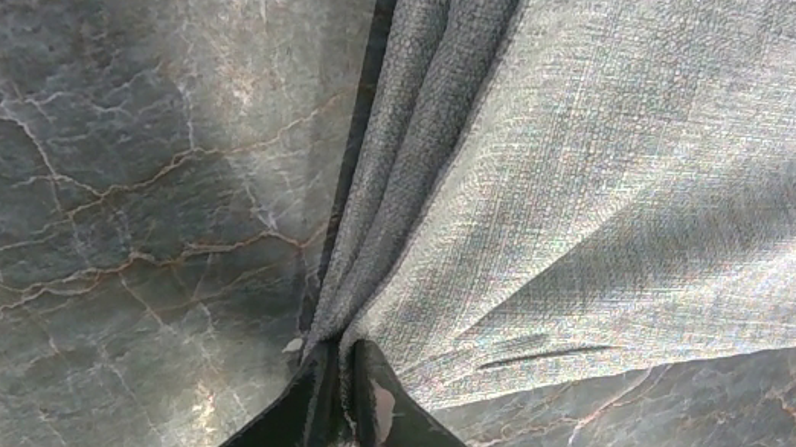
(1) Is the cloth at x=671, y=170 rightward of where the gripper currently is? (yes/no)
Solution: yes
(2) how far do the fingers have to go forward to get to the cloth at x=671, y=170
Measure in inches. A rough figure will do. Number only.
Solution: 2
